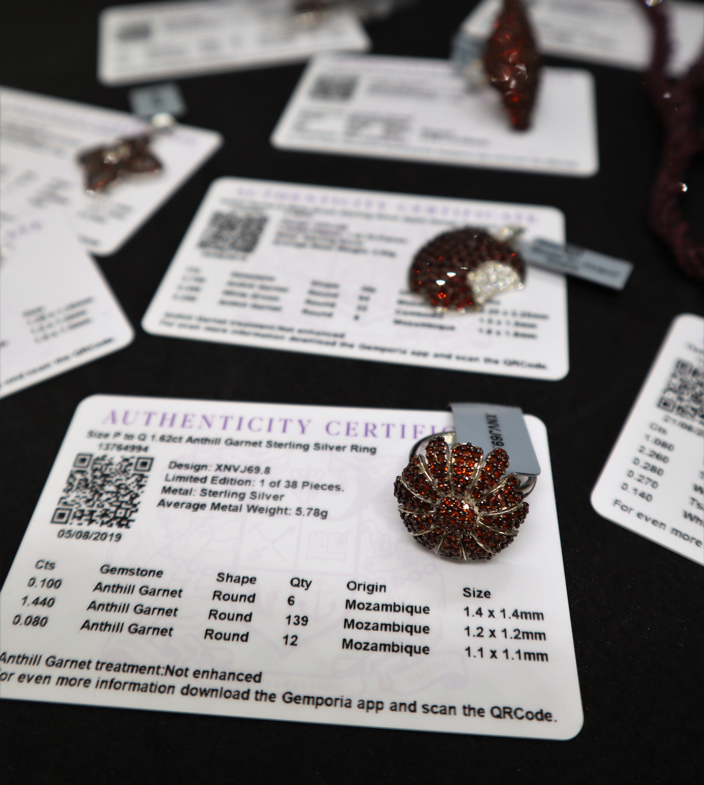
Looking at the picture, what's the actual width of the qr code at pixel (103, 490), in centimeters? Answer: 1.5cm
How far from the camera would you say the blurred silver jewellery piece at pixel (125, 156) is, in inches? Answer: 7.5in
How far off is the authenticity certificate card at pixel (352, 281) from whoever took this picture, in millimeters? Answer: 169mm
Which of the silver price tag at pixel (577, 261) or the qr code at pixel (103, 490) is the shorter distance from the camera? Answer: the qr code
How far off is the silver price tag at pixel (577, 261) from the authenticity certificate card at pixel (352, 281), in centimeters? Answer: 4.7cm
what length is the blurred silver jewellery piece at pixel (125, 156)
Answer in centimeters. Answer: 2.5cm
